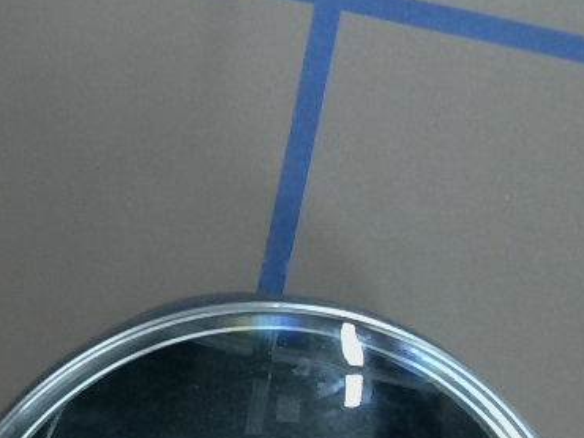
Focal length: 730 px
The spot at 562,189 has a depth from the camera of 11.6 inches.
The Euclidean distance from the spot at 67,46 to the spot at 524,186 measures 7.1 inches.
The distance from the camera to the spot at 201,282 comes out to 10.6 inches.
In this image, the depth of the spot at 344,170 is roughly 11.0 inches.
